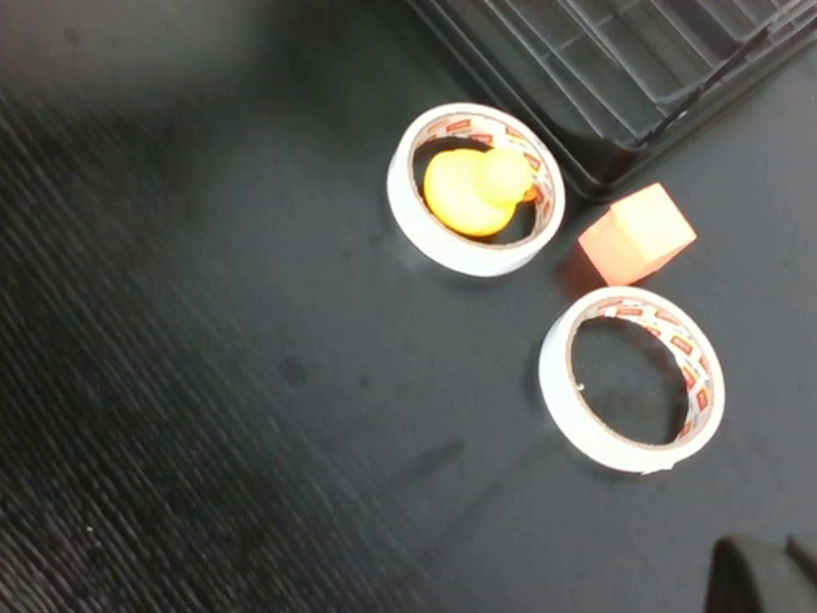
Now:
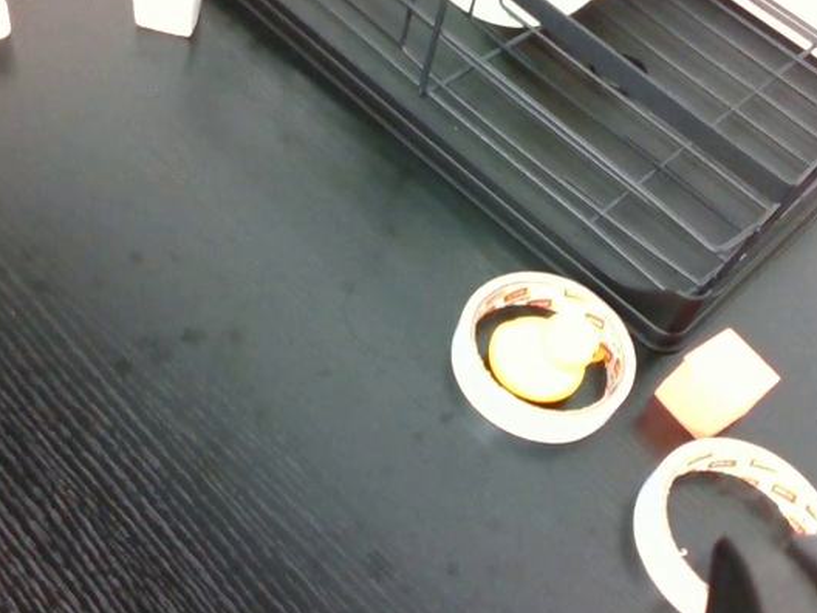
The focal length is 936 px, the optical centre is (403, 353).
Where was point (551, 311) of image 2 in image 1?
[490, 147]
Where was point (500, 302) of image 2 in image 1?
[442, 131]
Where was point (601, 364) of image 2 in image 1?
[531, 204]
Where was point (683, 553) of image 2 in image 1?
[580, 388]
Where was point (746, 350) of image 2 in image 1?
[670, 206]
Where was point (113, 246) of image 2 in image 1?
[48, 19]
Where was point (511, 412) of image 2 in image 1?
[438, 241]
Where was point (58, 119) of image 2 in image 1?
out of view
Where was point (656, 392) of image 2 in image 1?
[580, 238]
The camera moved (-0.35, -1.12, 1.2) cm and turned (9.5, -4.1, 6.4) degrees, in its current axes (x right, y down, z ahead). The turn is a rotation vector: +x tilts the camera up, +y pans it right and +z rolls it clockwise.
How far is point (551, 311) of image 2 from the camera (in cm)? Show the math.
In image 1: (490, 147)
Lens distortion: small
With the camera's turn undone = (490, 147) rotated by (-9.5, 4.1, -6.4) degrees = (541, 292)
Shift in y = 292 - 311 = -19 px
Pixels from centre = 292 - 353 = -61 px
Depth = (focal length · move down - pixels from centre · move ahead) / shift = (936 · (-1.12) - (-61) · 1.2) / (-19) = (-1048.32 - (-73.2)) / (-19) = -975.12 / (-19) = 51.3 cm
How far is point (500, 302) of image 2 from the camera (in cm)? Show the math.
In image 1: (442, 131)
Lens distortion: small
With the camera's turn undone = (442, 131) rotated by (-9.5, 4.1, -6.4) degrees = (492, 283)
Shift in y = 283 - 302 = -19 px
Pixels from centre = 283 - 353 = -70 px
Depth = (focal length · move down - pixels from centre · move ahead) / shift = (936 · (-1.12) - (-70) · 1.2) / (-19) = (-1048.32 - (-84)) / (-19) = -964.32 / (-19) = 50.8 cm
